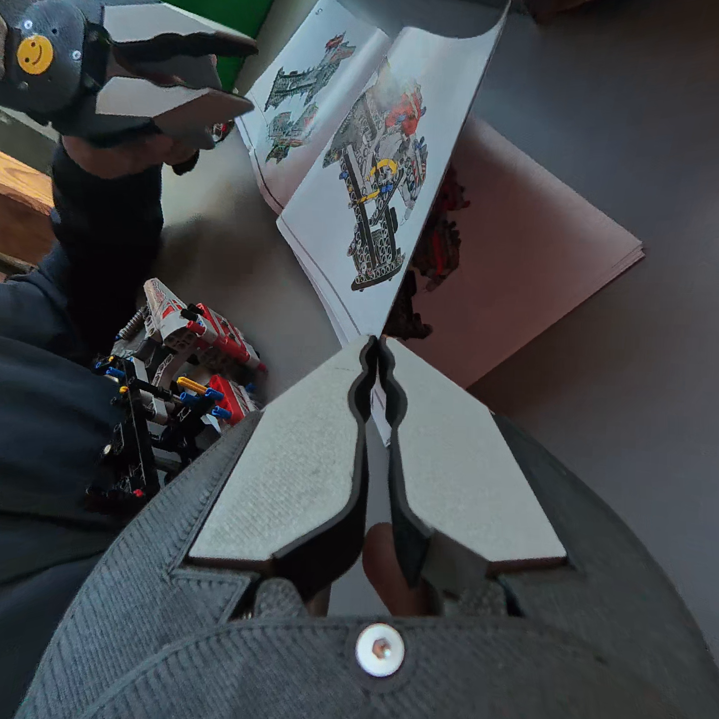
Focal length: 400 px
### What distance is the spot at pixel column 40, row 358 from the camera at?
36.3cm.

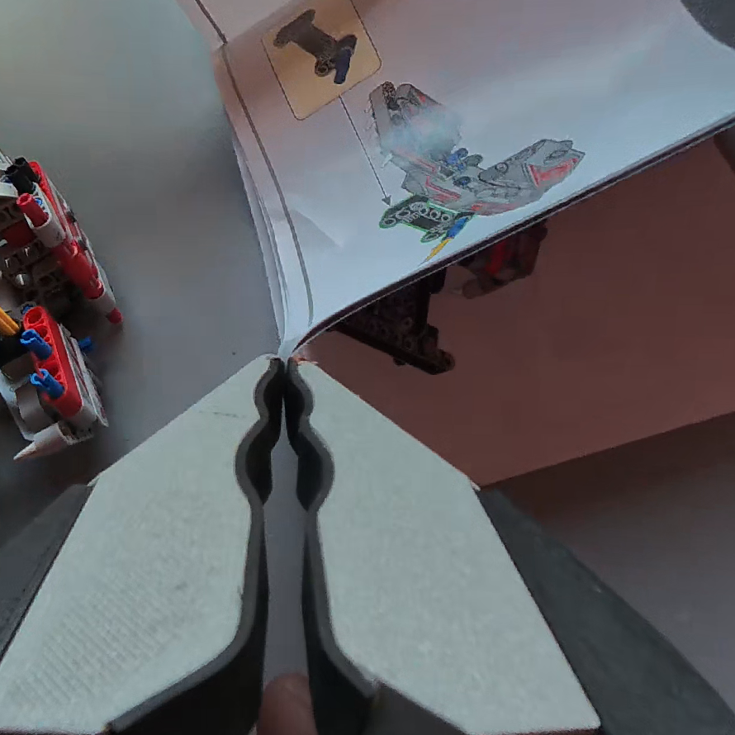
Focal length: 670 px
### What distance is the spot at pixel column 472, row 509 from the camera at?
9.3cm.

